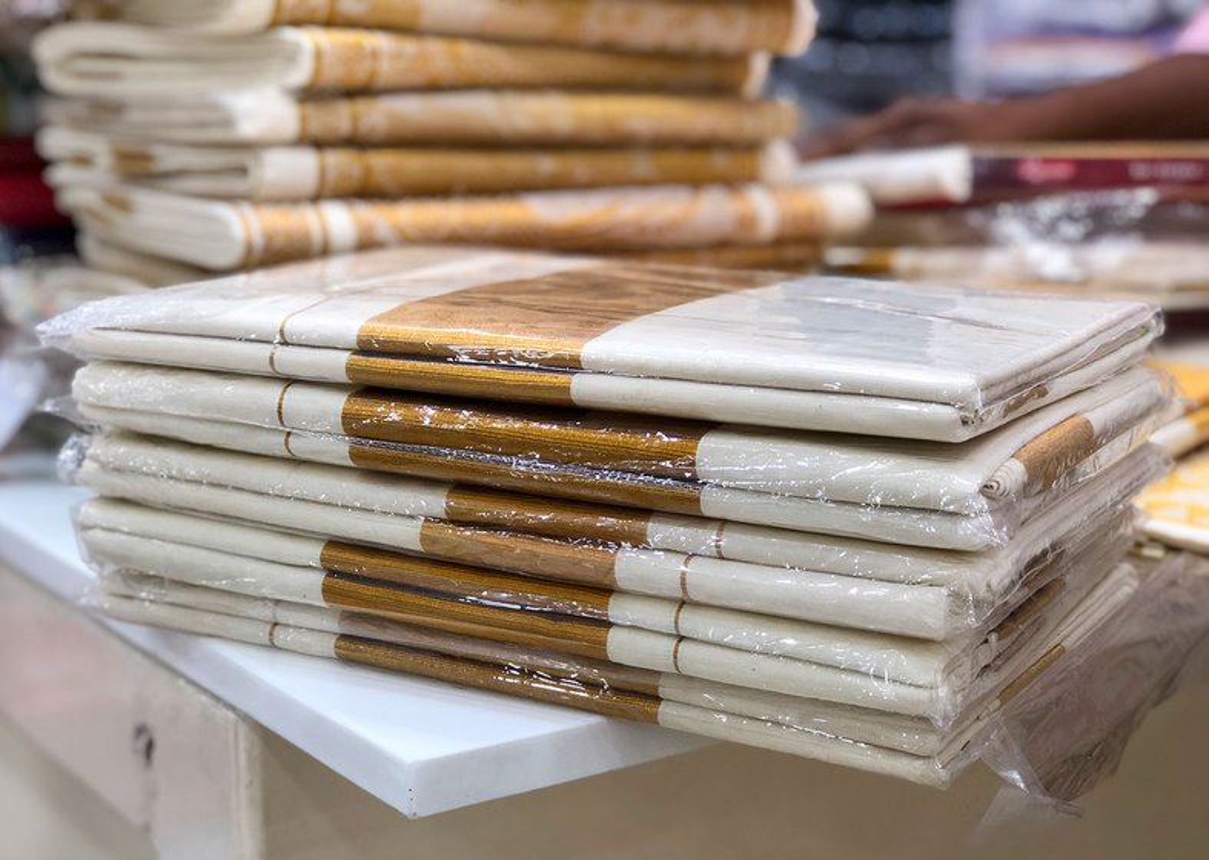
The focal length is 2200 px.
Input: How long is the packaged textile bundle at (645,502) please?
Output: Maybe 370 millimetres.
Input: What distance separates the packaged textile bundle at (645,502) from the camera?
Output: Estimated at 741 millimetres.
